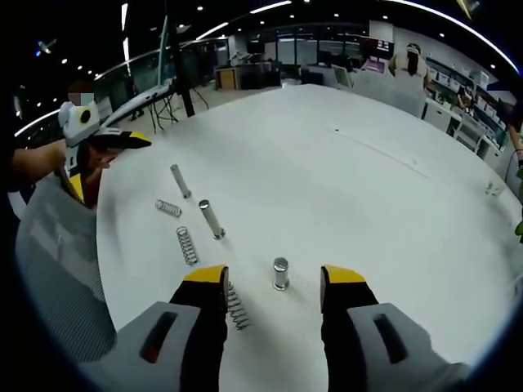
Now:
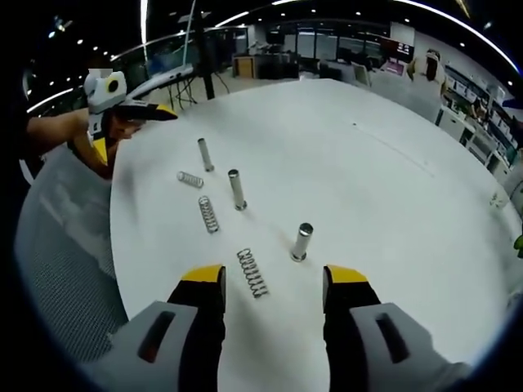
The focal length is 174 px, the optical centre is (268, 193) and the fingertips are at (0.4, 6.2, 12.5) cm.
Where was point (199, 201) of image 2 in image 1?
[178, 231]
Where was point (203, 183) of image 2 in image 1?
[180, 212]
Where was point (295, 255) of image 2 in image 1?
[277, 284]
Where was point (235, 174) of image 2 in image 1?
[207, 204]
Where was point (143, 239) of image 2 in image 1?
[128, 272]
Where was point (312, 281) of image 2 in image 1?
[297, 309]
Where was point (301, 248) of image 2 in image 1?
[281, 280]
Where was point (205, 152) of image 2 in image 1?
[180, 179]
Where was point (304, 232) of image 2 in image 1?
[279, 268]
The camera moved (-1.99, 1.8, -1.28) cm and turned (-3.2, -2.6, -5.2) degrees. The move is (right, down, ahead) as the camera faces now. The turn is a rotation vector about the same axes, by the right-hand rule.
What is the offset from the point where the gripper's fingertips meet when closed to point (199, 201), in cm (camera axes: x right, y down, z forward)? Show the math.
Same point in image 1: (178, 231)
Lens distortion: too large to triangulate
Depth ≈ 22.1 cm
Right of the camera ≈ -9.3 cm
Down from the camera ≈ 1.0 cm
Offset = (right, down, depth) − fingertips = (-9.3, 1.0, 22.1) − (0.4, 6.2, 12.5) = (-9.7, -5.2, 9.6) cm
Would the fingertips close on that exact spot? no
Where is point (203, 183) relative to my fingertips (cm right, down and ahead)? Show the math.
Same point in image 1: (180, 212)
Lens distortion: too large to triangulate
Depth ≈ 25.1 cm
Right of the camera ≈ -10.0 cm
Down from the camera ≈ -1.6 cm
Offset = (right, down, depth) − fingertips = (-10.0, -1.6, 25.1) − (0.4, 6.2, 12.5) = (-10.4, -7.8, 12.6) cm
Would the fingertips close on that exact spot? no
